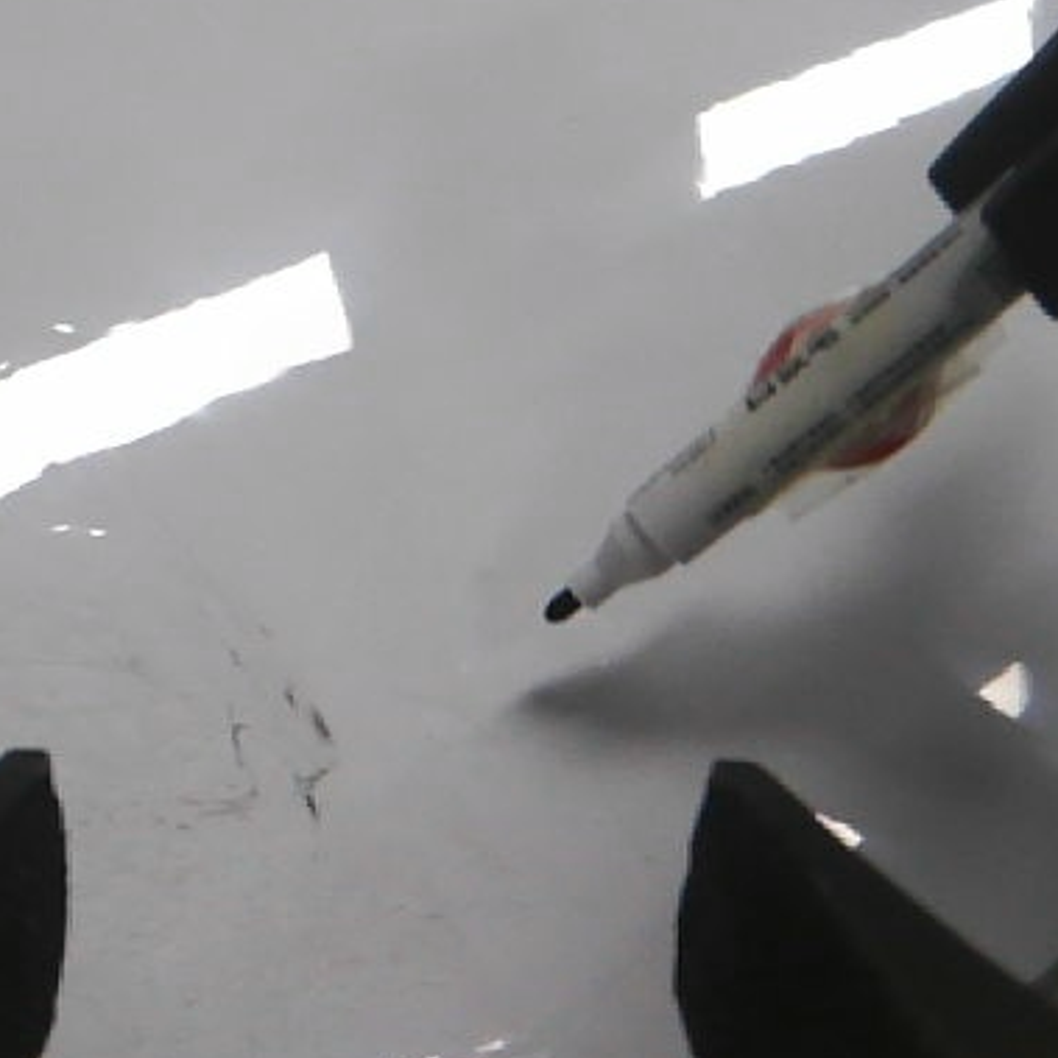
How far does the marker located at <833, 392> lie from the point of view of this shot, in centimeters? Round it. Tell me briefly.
The marker located at <833, 392> sits 22 centimeters from the camera.
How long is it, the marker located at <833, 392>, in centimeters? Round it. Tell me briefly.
Taking its longest dimension, the marker located at <833, 392> measures about 10 centimeters.
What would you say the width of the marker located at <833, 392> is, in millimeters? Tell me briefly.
From the image, the width of the marker located at <833, 392> is estimated at 16 millimeters.
